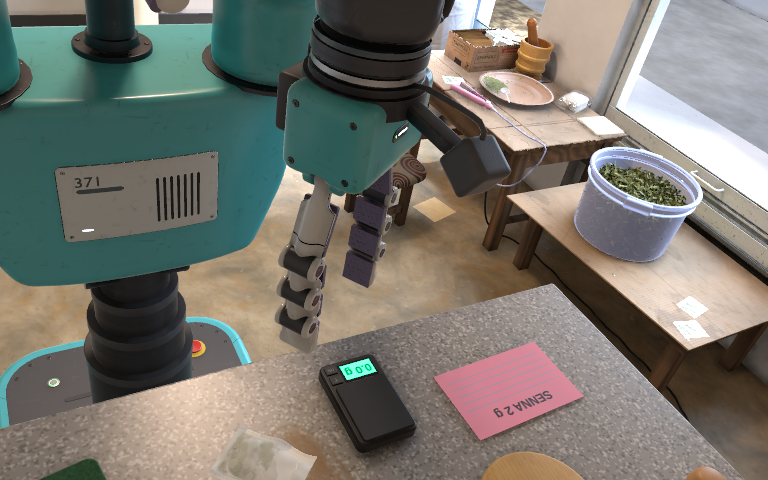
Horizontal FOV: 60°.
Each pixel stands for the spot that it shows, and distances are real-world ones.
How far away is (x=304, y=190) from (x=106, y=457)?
185.6 centimetres

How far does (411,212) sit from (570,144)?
1.939ft

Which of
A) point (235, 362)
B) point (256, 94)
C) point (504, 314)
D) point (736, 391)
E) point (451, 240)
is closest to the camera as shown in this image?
point (504, 314)

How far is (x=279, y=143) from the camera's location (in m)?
0.854

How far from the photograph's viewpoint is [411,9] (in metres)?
0.312

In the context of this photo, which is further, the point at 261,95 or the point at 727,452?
the point at 727,452

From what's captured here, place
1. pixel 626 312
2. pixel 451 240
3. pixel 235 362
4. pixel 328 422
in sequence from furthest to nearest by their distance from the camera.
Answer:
1. pixel 451 240
2. pixel 626 312
3. pixel 235 362
4. pixel 328 422

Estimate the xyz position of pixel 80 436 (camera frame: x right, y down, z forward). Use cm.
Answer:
(-23.7, 15.3, 51.8)

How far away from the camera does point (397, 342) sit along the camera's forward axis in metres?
0.656

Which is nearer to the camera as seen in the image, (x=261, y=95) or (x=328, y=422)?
(x=328, y=422)

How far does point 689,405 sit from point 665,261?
1.313ft

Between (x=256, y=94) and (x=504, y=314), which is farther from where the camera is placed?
(x=256, y=94)

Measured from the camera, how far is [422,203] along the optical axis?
94.19 inches

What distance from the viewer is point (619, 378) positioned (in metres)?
0.668

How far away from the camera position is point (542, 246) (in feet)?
7.570

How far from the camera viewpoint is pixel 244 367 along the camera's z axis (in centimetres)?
59.9

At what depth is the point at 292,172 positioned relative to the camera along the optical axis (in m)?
2.409

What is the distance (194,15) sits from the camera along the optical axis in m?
3.202

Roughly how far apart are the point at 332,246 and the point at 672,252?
1017 mm

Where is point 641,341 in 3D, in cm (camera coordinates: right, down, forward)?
(77.7, 30.6, 200.1)

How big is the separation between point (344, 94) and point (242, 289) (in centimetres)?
161.4

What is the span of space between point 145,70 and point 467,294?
1.431 meters

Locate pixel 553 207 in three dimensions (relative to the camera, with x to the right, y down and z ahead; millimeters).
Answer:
(512, -98, 2004)
